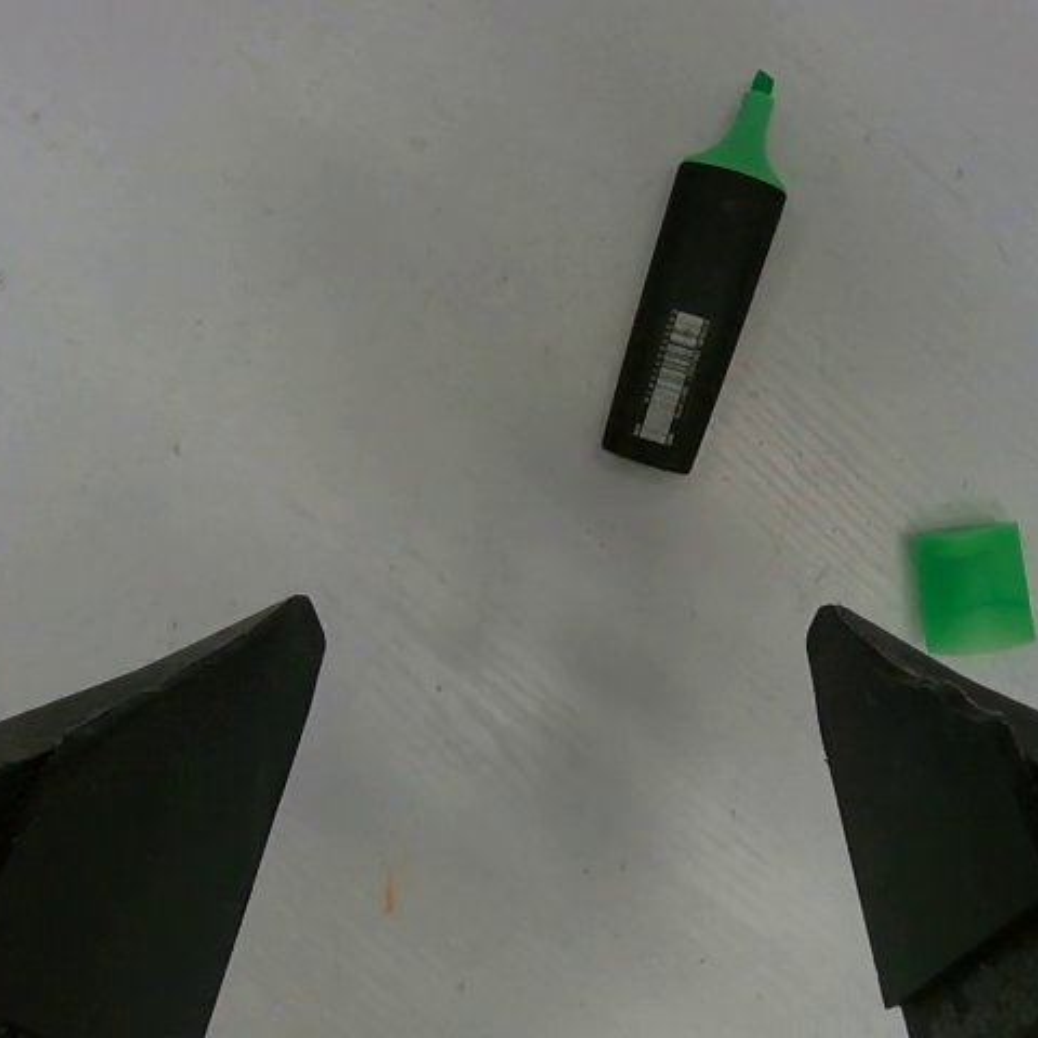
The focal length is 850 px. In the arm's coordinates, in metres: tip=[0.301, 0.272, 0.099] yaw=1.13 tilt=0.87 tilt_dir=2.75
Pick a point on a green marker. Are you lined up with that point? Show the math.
Green marker: at (729, 195)
Going straight down, the gripper lands at: (589, 587)
Gap right in the image ≈ 0.034 m
Gap up in the image ≈ 0.097 m
Image right, in the arm's axes = (cos(yaw), sin(yaw)) = (cos(1.13), sin(1.13)) = (0.427, 0.904)
Image up, in the arm's axes = (-sin(yaw), cos(yaw)) = (-0.904, 0.427)
Move = gap right × image right + gap up × image up = 0.034 × (0.427, 0.904) + 0.097 × (-0.904, 0.427) = (-0.073, 0.072) m
New position = tip + move = (0.301, 0.272) + (-0.073, 0.072) = (0.228, 0.344) m
Distance to move = √((-0.073)² + 0.072²) = 0.103 m
Lined up (within 0.02 m)? 0.103 ≥ 0.02, so no
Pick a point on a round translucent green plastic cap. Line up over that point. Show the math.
Round translucent green plastic cap: at (974, 589)
Going straight down, the gripper lands at: (589, 587)
Gap right in the image ≈ 0.097 m
Gap up in the image ≈ 0.003 m
Image right, in the arm's axes = (cos(yaw), sin(yaw)) = (cos(1.13), sin(1.13)) = (0.427, 0.904)
Image up, in the arm's axes = (-sin(yaw), cos(yaw)) = (-0.904, 0.427)
Move = gap right × image right + gap up × image up = 0.097 × (0.427, 0.904) + 0.003 × (-0.904, 0.427) = (0.039, 0.089) m
New position = tip + move = (0.301, 0.272) + (0.039, 0.089) = (0.340, 0.361) m
Distance to move = √(0.039² + 0.089²) = 0.097 m
Lined up before the move (within 0.02 m)? 0.097 ≥ 0.02, so no
